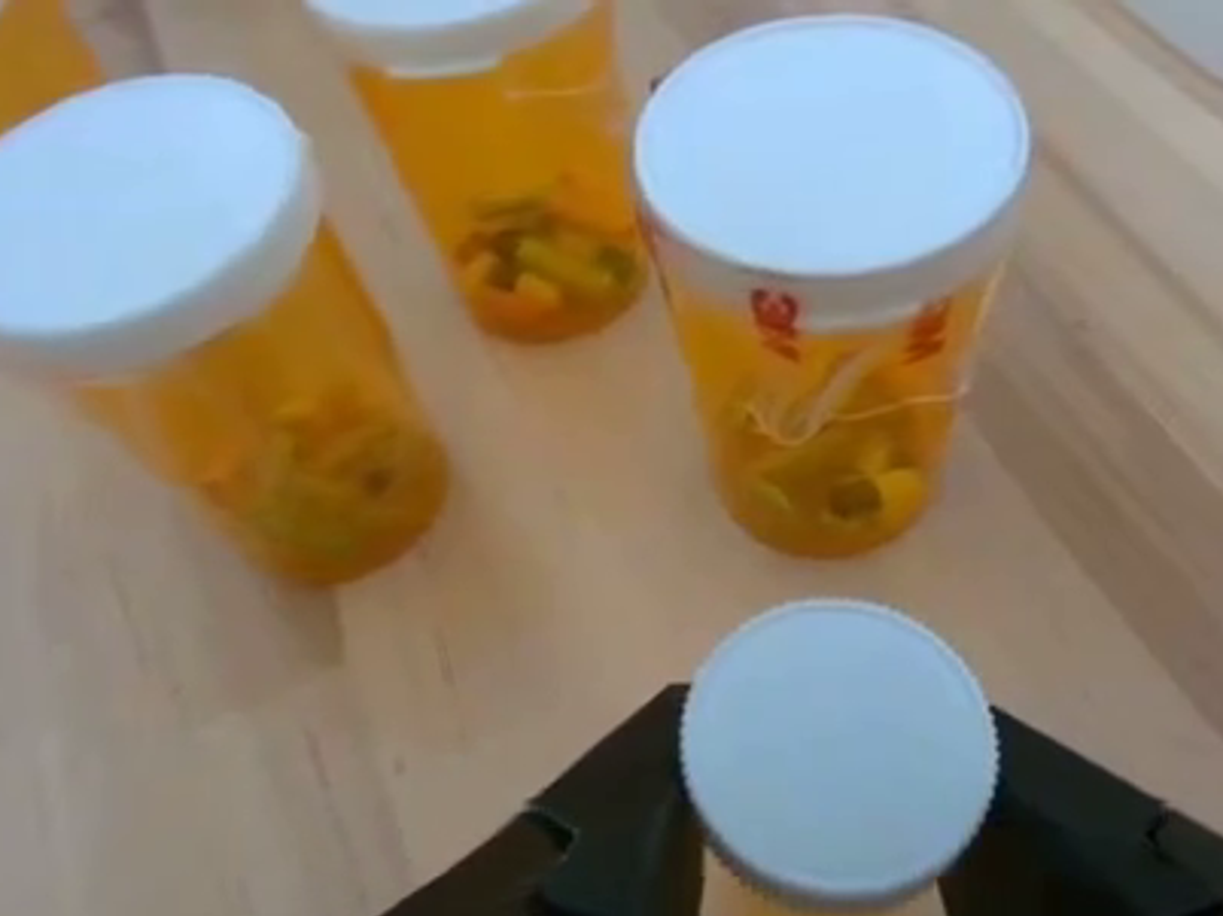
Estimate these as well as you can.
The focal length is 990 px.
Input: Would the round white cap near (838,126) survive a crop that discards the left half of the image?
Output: Yes
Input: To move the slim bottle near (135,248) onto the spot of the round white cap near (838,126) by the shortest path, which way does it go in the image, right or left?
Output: Right
